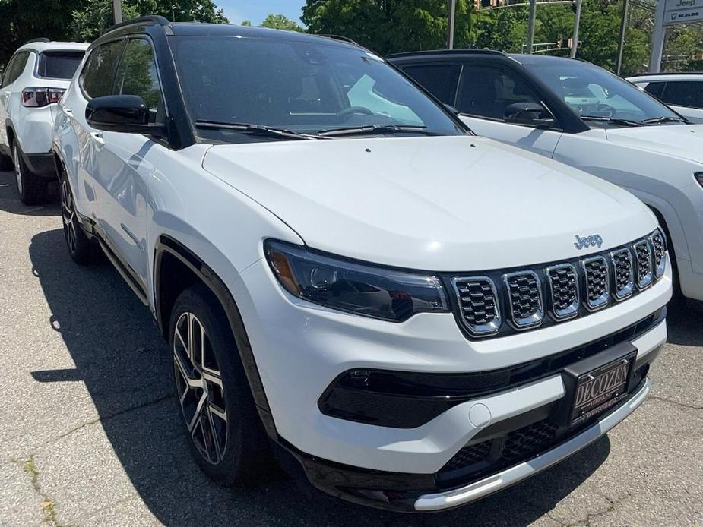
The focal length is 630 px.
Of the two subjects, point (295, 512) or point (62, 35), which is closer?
point (295, 512)

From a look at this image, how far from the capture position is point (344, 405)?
1822mm

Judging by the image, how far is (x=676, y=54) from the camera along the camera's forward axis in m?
51.0

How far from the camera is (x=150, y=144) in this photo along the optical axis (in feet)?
9.44

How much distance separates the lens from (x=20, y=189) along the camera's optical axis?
291 inches

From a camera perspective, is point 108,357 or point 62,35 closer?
point 108,357

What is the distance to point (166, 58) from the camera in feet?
9.73

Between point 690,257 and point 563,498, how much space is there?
7.03 ft

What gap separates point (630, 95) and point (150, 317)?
4378 mm

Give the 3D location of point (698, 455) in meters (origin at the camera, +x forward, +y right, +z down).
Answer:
(2.79, 1.54, 0.85)

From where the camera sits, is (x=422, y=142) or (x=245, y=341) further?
(x=422, y=142)

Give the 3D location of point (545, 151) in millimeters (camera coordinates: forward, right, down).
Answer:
(4797, 1484, -858)

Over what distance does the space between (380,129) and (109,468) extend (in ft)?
6.44

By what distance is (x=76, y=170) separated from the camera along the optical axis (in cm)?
435

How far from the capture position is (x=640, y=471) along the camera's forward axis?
267 cm

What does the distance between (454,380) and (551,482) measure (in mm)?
1084

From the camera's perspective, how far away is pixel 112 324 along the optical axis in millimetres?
4066

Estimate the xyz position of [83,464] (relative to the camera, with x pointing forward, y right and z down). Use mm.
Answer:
(2625, -1121, 842)

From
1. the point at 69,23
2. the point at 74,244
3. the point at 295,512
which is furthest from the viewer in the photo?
the point at 69,23

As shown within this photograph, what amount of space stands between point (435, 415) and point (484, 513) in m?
0.80

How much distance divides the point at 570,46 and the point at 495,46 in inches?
363

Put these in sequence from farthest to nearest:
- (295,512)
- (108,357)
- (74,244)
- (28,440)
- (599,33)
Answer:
(599,33) > (74,244) > (108,357) > (28,440) > (295,512)

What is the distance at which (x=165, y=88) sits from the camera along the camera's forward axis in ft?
9.32
